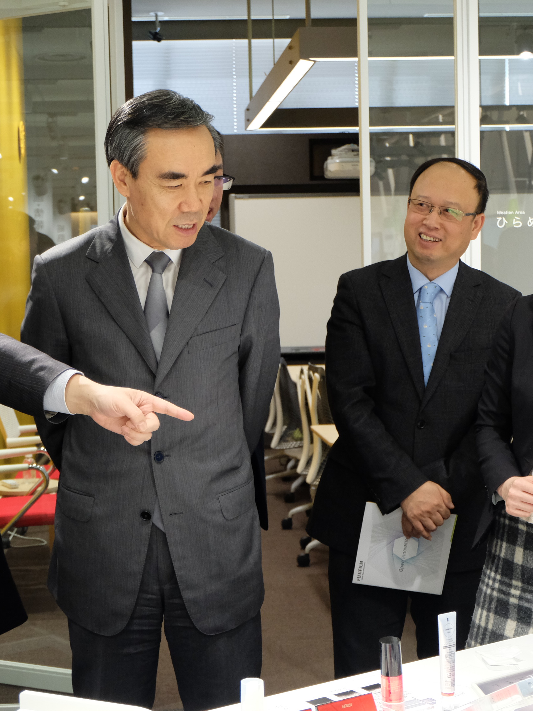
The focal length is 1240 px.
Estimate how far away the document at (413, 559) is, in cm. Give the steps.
Edge pixels: (359, 542), (449, 556)
Real size ≈ 20.0 cm
Size in the image = √((449 − 359)² + (556 − 542)²) = 91 px
Depth = focal length × real size ÷ size in the image = 1240 × 20.0 ÷ 91 = 272.5 cm
